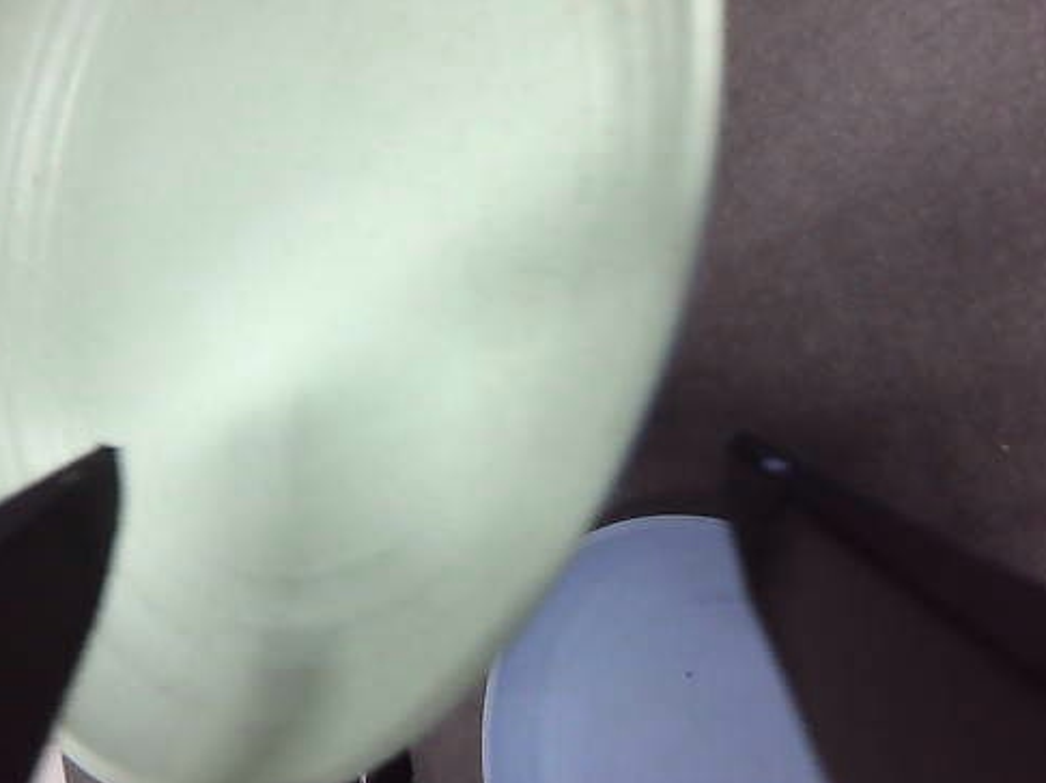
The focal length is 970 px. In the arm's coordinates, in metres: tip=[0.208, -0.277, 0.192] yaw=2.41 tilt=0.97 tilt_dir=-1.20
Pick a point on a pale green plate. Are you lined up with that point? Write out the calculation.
Pale green plate: pixel (328, 164)
Spot straight below the gripper: (478, 464)
Error right in the image ≈ -0.043 m
Error up in the image ≈ 0.048 m
Image right, in the arm's axes = (cos(yaw), sin(yaw)) = (cos(2.41), sin(2.41)) = (-0.744, 0.668)
Image up, in the arm's axes = (-sin(yaw), cos(yaw)) = (-0.668, -0.744)
Move = error right · image right + error up · image up = -0.043 · (-0.744, 0.668) + 0.048 · (-0.668, -0.744) = (0.000, -0.064) m
Target = tip + move = (0.208, -0.277) + (0.000, -0.064) = (0.208, -0.341) m
Distance to move = √(0.000² + (-0.064)²) = 0.064 m
Lined up (within 0.02 m)? 0.064 ≥ 0.02, so no
